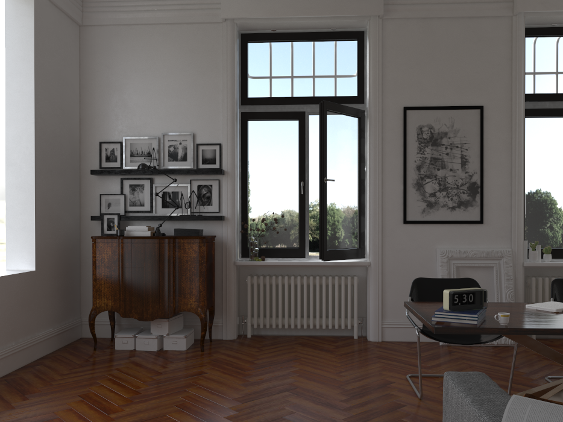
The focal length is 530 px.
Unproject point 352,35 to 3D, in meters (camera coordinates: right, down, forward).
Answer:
(0.85, -2.08, 6.40)

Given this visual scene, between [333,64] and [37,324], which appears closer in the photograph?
[37,324]

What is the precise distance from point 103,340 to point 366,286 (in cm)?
314

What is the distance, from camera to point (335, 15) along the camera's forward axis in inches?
237

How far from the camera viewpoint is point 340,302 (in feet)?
20.9

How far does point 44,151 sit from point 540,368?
5.28 metres

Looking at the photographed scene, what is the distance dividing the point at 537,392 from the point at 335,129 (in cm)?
345

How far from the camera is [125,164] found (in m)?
6.23

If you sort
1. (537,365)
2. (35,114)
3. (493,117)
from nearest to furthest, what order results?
(537,365)
(35,114)
(493,117)

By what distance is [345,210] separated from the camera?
6.11 m

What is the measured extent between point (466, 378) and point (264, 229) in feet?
13.1

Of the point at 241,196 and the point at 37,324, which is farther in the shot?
the point at 241,196

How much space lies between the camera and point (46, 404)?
155 inches

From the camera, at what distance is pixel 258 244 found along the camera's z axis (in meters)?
6.23

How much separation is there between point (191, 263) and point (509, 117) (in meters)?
3.86

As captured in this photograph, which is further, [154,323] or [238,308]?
[238,308]

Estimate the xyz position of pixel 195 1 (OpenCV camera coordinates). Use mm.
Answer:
(-984, -2397, 6208)

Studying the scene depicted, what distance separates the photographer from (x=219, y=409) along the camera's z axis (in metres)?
3.82

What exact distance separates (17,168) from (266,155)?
2693mm

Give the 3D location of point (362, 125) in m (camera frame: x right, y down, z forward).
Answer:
(0.95, -1.00, 6.32)

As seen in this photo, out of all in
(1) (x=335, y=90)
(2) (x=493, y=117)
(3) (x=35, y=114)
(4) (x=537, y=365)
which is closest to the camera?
(4) (x=537, y=365)

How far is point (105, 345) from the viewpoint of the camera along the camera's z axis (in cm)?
586

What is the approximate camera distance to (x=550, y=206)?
6.24 metres
